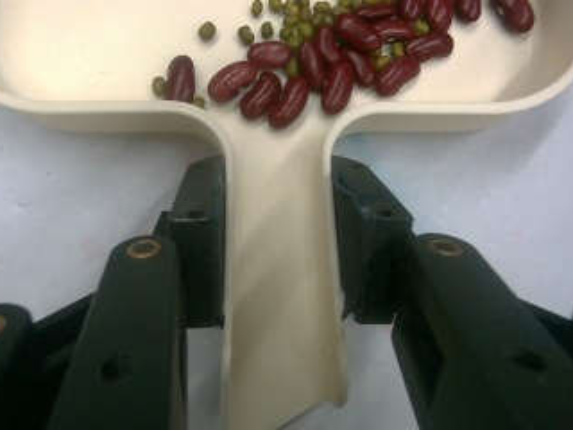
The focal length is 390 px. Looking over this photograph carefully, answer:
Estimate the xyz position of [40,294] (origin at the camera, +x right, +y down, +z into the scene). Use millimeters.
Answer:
(-66, 22, 99)

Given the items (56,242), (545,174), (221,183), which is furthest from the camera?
(545,174)

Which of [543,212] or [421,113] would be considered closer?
[421,113]

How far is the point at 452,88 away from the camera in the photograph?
116 mm

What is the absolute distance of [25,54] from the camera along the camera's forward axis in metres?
0.102

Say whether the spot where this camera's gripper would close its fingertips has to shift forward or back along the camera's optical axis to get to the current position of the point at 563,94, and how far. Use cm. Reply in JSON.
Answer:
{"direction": "forward", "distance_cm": 2.2}

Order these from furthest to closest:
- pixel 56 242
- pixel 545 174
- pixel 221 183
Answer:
pixel 545 174
pixel 56 242
pixel 221 183

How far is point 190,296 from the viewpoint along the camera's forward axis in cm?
6.6

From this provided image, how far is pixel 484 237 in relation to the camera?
0.384ft

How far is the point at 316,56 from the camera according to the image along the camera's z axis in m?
0.106

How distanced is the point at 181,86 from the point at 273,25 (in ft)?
0.116

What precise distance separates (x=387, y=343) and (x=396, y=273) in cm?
4.5

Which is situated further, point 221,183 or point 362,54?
point 362,54

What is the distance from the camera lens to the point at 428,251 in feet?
0.211

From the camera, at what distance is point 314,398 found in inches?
3.60

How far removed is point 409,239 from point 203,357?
6.0 centimetres

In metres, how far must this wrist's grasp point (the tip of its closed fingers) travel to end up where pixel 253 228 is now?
0.013

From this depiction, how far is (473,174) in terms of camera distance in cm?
12.1

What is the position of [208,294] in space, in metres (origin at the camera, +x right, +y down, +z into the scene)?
(-0.014, 0.014, 0.066)

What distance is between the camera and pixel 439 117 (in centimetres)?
9.7

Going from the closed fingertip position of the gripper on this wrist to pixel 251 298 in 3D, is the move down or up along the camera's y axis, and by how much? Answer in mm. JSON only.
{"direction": "down", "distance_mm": 25}

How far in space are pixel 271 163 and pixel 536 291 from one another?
0.274 ft

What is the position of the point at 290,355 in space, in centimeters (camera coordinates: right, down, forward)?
(0.1, 3.3, 9.2)

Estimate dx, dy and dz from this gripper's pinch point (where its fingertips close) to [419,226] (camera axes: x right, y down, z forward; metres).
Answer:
(0.042, 0.008, 0.008)

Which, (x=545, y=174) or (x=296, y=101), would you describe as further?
(x=545, y=174)

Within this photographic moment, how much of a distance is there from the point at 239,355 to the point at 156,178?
0.054 m
